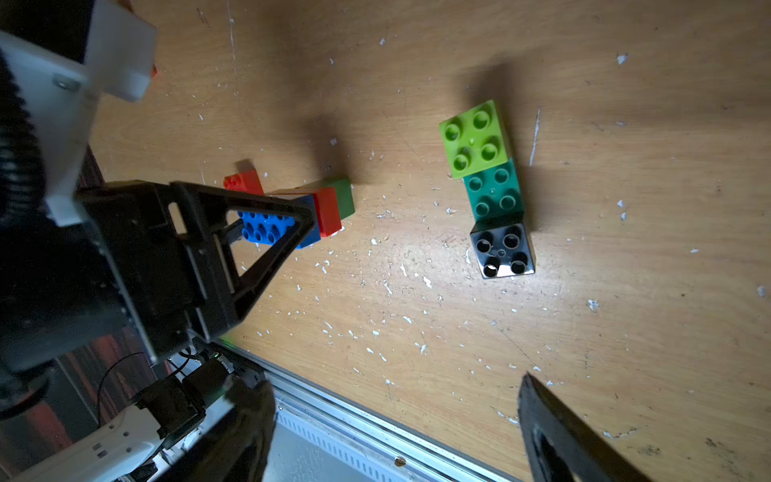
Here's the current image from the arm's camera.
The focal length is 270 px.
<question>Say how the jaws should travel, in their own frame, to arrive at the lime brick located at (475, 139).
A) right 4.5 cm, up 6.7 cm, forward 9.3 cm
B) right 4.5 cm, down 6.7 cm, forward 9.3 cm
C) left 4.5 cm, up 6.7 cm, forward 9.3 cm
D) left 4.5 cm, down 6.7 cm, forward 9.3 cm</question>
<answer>A</answer>
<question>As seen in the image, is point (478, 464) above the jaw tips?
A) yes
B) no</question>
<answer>B</answer>
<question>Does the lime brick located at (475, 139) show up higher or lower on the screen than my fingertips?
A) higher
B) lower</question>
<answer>A</answer>
